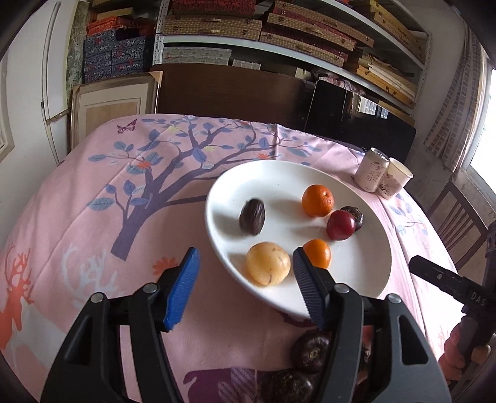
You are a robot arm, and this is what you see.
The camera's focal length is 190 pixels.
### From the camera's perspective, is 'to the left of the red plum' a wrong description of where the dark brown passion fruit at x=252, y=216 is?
No.

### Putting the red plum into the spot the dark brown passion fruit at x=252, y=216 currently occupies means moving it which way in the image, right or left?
Left.

